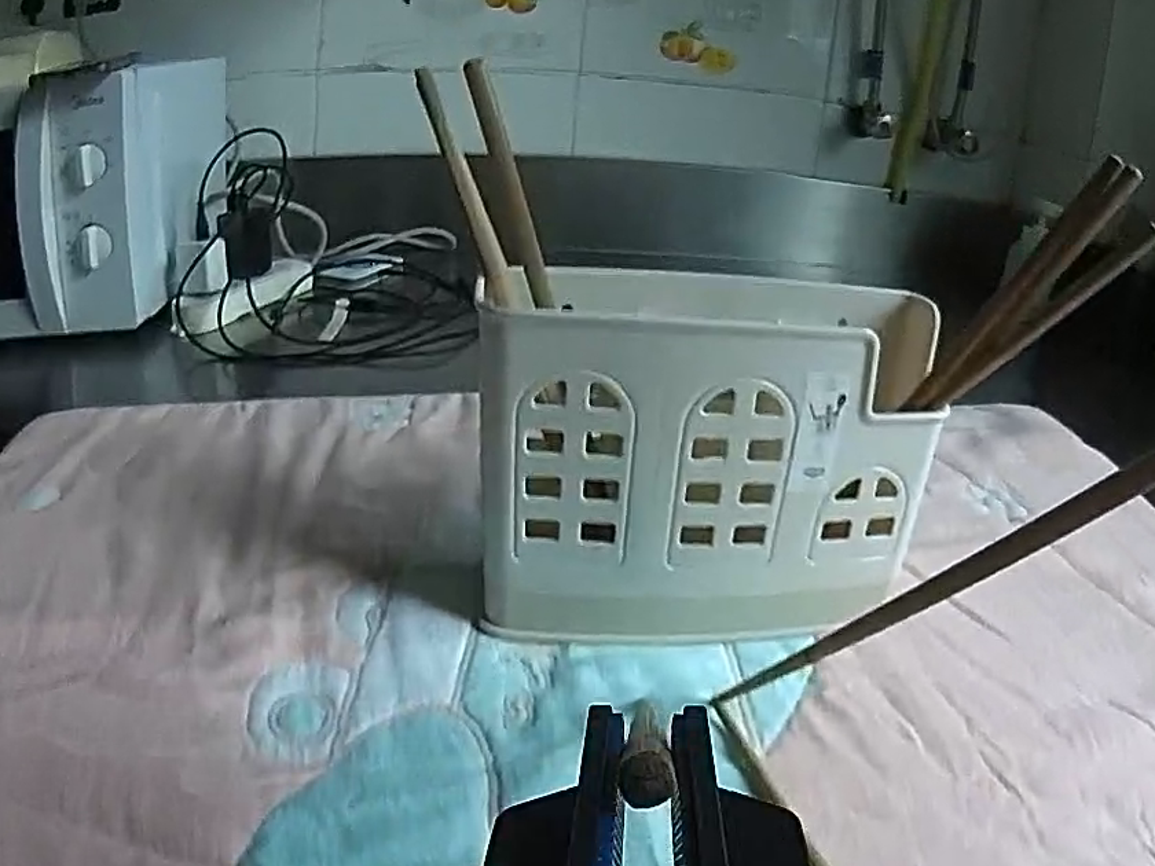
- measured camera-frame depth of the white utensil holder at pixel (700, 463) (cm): 32.3
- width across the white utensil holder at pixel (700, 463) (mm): 186
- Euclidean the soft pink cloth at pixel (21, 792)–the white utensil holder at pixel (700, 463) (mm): 291
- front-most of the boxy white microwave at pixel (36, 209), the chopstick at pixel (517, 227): chopstick
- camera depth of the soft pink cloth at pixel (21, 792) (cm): 23.5
